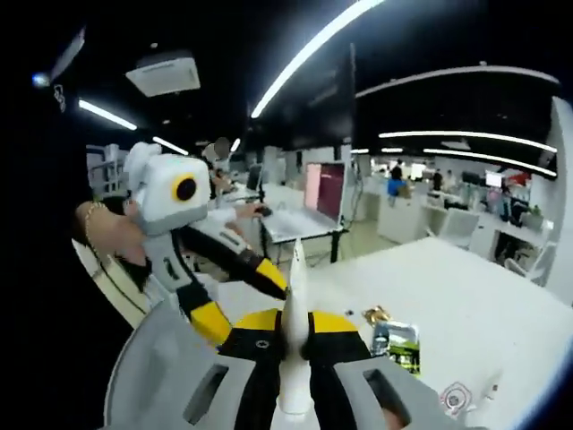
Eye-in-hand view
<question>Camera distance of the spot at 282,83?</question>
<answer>Approx. 243.3 cm.</answer>
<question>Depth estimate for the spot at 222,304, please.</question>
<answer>Approx. 45.6 cm.</answer>
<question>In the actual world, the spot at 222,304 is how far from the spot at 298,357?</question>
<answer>Approx. 46.0 cm.</answer>
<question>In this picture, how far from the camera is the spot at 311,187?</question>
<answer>Approx. 88.3 cm.</answer>
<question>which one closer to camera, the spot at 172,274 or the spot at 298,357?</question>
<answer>The spot at 298,357.</answer>
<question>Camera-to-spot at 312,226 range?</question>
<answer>Approx. 73.1 cm.</answer>
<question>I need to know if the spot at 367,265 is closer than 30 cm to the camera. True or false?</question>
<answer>False.</answer>
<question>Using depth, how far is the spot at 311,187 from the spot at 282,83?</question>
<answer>Approx. 260.4 cm.</answer>
